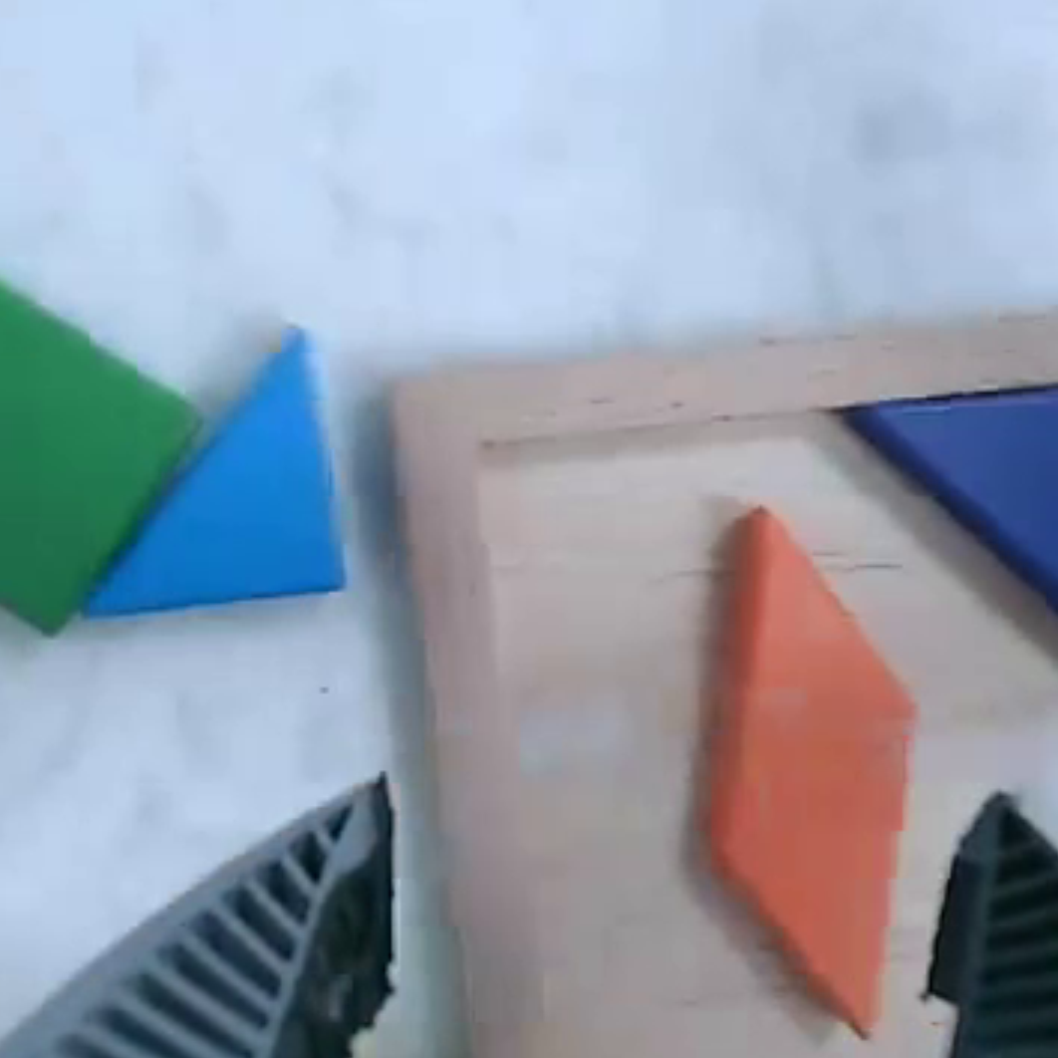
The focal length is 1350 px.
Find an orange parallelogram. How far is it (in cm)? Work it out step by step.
Position in the image: (811, 763)
Opposite edges: (700, 760), (909, 779)
Span in the image = sqrt((909 - 700)**2 + (779 - 760)**2) = 210 px
Actual span ~ 3.0 cm
Depth = focal length * actual span / span in the image = 1350 * 3.0 / 210 = 19.3 cm
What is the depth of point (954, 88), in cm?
19.0
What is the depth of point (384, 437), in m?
0.182
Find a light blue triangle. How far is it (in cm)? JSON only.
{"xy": [234, 503], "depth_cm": 17.2}
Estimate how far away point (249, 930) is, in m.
0.102
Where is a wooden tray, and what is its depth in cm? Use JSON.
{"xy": [434, 623], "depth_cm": 18.4}
